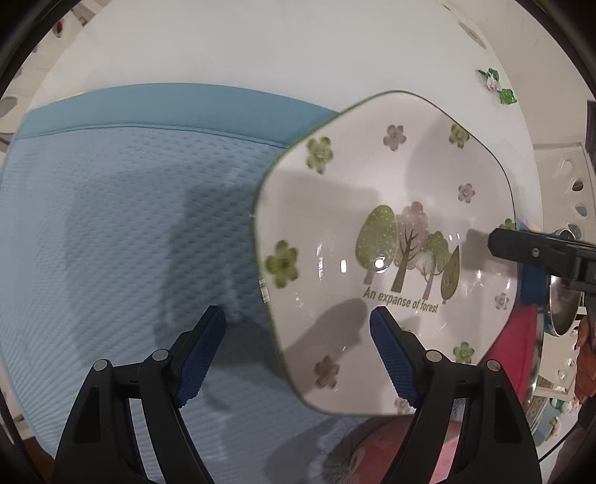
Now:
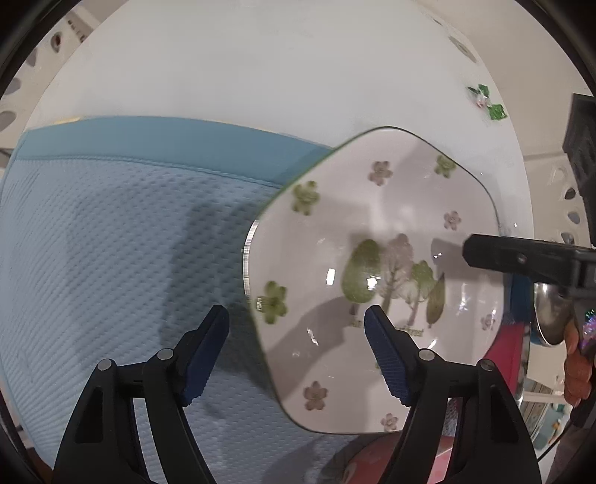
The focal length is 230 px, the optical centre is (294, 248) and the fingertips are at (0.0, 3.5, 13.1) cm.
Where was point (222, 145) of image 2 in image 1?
[231, 105]
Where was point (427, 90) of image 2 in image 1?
[439, 69]
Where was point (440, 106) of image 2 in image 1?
[452, 87]
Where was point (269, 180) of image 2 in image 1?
[279, 141]
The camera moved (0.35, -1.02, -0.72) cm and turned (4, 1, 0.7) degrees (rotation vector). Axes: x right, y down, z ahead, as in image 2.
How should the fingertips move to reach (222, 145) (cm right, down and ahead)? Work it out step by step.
Match in image 1: (231, 105)
Lens distortion: too large to triangulate
Estimated depth ≈ 11.6 cm
Right of the camera ≈ -4.1 cm
Down from the camera ≈ -5.9 cm
Offset = (right, down, depth) - fingertips = (-4.1, -5.9, 11.6) - (0.0, 3.5, 13.1) = (-4.1, -9.4, -1.5) cm
Between the fingers? no
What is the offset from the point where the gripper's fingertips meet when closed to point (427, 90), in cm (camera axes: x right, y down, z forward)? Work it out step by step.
Match in image 1: (439, 69)
Lens distortion: too large to triangulate
Estimated depth ≈ 17.0 cm
Right of the camera ≈ 14.2 cm
Down from the camera ≈ -16.9 cm
Offset = (right, down, depth) - fingertips = (14.2, -16.9, 17.0) - (0.0, 3.5, 13.1) = (14.2, -20.4, 3.9) cm
Between the fingers? no
